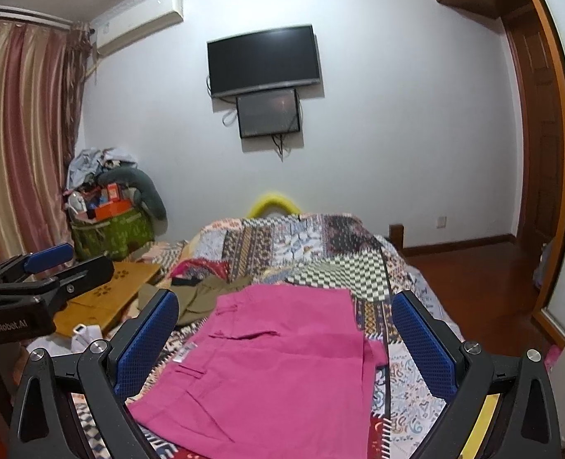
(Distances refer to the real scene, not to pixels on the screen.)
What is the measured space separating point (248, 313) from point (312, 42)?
162.1cm

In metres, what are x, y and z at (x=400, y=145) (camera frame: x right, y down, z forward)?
(0.807, -0.568, 1.539)

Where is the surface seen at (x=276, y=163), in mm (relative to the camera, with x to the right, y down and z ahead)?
(-38, -441, 1673)

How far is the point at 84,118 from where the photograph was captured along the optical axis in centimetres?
167.0

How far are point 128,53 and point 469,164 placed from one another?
2.905 metres

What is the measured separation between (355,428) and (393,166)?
1658 mm

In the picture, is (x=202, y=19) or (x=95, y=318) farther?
(x=202, y=19)

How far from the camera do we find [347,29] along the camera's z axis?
1.300 metres

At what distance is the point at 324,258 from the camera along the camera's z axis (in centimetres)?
79.6

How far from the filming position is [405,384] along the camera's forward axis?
32.3 centimetres

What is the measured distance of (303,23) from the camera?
1.318 m

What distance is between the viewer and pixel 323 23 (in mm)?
1302

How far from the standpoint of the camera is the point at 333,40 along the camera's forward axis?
1.343 metres

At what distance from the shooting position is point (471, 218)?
5.424ft

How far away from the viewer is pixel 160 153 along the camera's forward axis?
5.656ft

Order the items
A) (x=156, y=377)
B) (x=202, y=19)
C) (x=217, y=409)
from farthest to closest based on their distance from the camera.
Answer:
(x=202, y=19) → (x=156, y=377) → (x=217, y=409)

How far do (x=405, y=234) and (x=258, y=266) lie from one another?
1.342 meters

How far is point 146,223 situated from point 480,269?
2.516 m

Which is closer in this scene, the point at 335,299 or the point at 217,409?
the point at 217,409

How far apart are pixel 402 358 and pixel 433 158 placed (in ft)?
5.322

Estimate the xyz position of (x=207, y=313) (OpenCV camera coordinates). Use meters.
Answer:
(-0.183, 0.207, 0.584)

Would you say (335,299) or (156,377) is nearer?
(156,377)

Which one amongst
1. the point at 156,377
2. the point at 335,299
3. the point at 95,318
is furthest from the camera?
the point at 95,318
